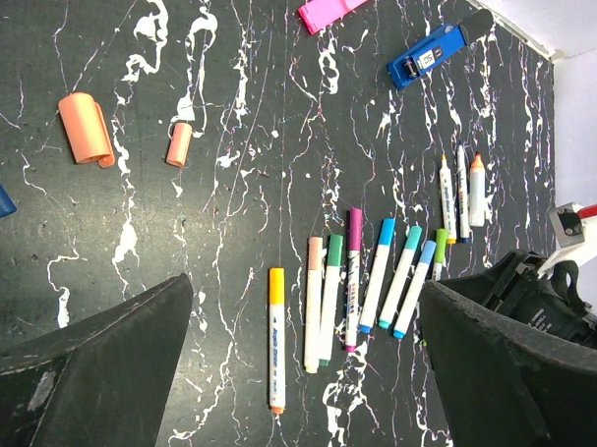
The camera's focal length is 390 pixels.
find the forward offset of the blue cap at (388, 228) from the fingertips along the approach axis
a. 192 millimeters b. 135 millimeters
a. 192 millimeters
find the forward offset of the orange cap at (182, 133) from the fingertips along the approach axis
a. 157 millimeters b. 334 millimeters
a. 157 millimeters
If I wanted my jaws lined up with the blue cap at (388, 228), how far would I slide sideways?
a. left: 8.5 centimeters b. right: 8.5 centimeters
b. right: 8.5 centimeters
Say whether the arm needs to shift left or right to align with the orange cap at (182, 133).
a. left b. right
a. left
